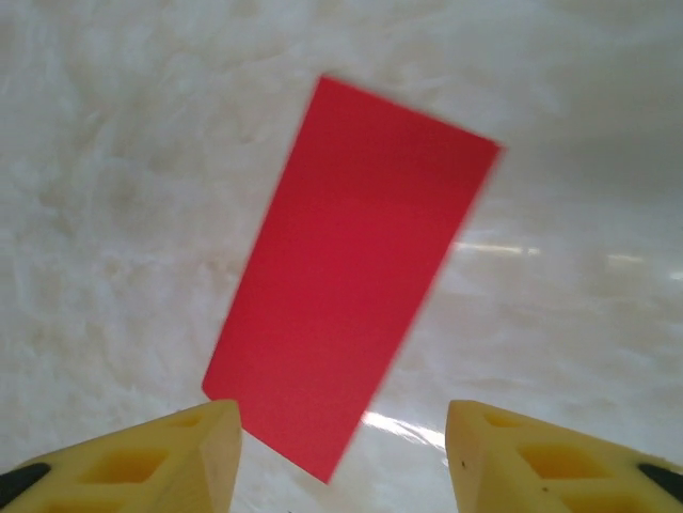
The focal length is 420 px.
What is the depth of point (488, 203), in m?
0.177
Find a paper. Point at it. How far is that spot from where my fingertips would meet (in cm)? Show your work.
Where the fingertips would meet: at (344, 419), depth: about 9.3 cm
Paper: at (352, 290), depth: about 20.7 cm
Ahead = object depth - fingertip depth = 20.7 - 9.3 = 11.4 cm
Right of the fingertips: about 0.5 cm
Down from the fingertips: about -2.1 cm
Total distance = sqrt(ahead^2 + right^2 + down^2) = sqrt(11.4^2 + 0.5^2 + (-2.1)^2) = 11.6 cm
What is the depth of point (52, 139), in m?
0.305
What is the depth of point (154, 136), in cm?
25.9
